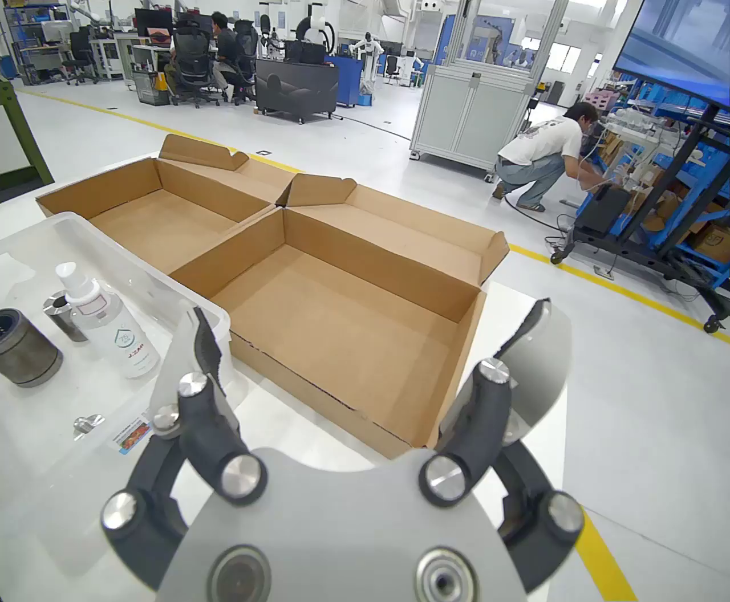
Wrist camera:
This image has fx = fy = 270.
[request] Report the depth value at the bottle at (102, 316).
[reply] ~226 mm
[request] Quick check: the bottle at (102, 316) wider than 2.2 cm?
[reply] Yes
